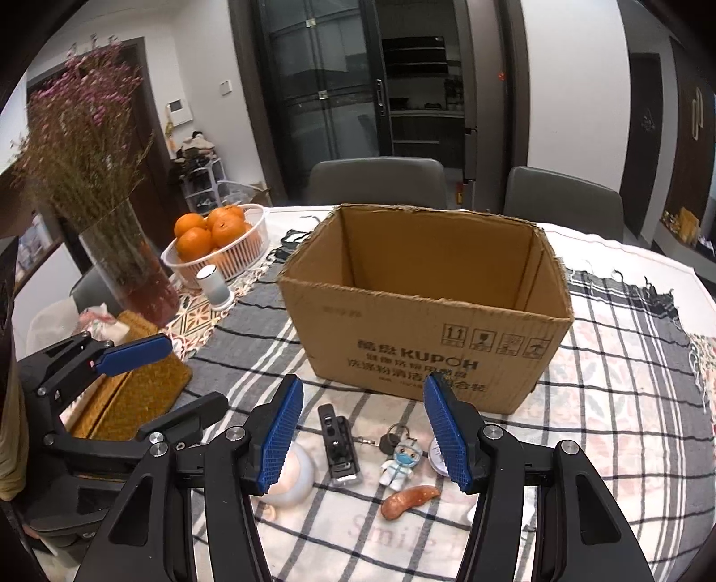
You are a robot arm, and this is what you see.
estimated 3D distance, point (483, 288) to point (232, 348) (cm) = 36
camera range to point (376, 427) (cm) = 27
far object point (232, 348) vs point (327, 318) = point (232, 348)
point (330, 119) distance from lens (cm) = 132
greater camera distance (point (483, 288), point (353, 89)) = point (353, 89)
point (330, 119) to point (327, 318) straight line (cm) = 156
